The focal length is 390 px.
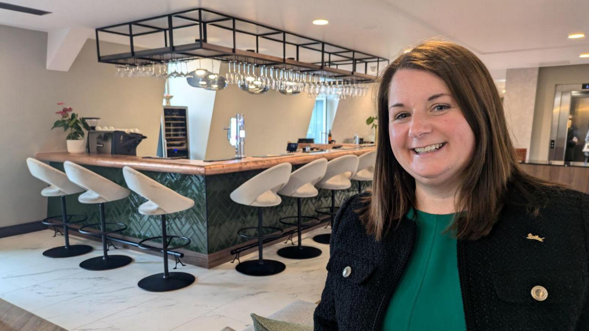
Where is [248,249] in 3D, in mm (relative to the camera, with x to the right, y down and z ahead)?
(-528, 952, 4445)

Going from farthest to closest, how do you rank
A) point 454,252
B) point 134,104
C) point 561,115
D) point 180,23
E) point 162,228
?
point 561,115
point 134,104
point 180,23
point 162,228
point 454,252

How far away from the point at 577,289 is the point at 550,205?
195mm

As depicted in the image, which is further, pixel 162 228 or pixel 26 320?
pixel 162 228

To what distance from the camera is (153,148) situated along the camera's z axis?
23.2 feet

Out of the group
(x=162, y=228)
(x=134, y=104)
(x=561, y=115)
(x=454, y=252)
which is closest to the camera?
(x=454, y=252)

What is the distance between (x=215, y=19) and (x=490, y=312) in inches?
172

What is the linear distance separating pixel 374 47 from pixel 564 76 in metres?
4.97

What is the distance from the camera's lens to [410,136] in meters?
1.01

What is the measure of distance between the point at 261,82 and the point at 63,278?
3212mm

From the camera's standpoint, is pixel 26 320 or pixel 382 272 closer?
pixel 382 272

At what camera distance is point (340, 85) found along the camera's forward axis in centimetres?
689

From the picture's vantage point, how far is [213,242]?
13.5 feet

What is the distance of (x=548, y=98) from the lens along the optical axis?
8617 mm

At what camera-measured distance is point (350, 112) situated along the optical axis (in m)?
11.2

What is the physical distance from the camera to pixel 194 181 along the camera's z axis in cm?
405

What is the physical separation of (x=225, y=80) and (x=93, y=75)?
2.41 metres

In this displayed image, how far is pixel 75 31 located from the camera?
5164mm

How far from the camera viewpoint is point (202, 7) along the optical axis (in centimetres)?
406

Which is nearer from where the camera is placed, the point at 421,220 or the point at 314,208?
the point at 421,220

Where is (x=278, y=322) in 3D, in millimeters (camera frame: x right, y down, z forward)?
(-52, 507, 1263)

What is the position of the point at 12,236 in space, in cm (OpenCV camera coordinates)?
(-389, 97, 539)

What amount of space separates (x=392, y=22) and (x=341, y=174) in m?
1.97
